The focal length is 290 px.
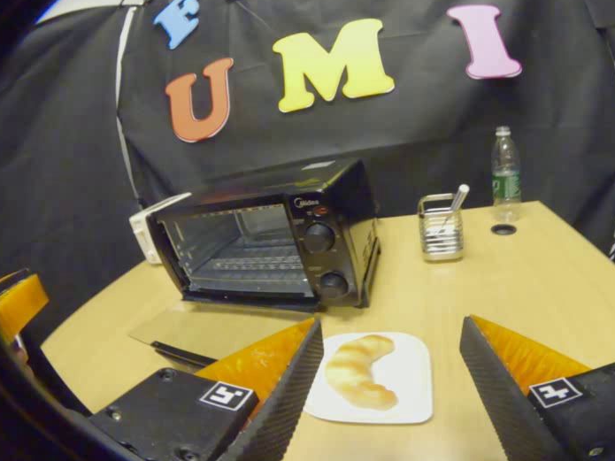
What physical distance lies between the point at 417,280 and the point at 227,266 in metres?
0.314

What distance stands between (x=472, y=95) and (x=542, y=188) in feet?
1.197

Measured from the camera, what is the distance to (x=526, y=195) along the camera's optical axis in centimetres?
61.4

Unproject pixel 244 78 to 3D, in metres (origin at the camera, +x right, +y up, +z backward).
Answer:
(-0.237, 0.533, -0.782)

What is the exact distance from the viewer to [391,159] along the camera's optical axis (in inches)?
28.92

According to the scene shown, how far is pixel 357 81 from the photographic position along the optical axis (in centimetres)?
69.0

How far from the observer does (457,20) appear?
502 millimetres

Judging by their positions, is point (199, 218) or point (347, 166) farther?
point (199, 218)

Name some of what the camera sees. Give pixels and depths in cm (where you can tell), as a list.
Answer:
- wire utensil holder [441,225]
- white plate [407,397]: 20.1 cm
- oven [270,248]: 53.1 cm
- water bottle [504,167]
- croissant [364,370]: 23.4 cm

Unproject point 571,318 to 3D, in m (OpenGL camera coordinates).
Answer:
(0.280, -0.125, -0.201)

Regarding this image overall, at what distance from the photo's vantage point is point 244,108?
0.819m

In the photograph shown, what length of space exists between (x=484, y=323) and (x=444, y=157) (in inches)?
26.94

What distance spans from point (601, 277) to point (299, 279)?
437 mm

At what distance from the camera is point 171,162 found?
1006mm

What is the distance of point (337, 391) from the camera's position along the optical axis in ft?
0.728

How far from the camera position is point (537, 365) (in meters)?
0.070

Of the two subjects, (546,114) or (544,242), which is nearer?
(544,242)
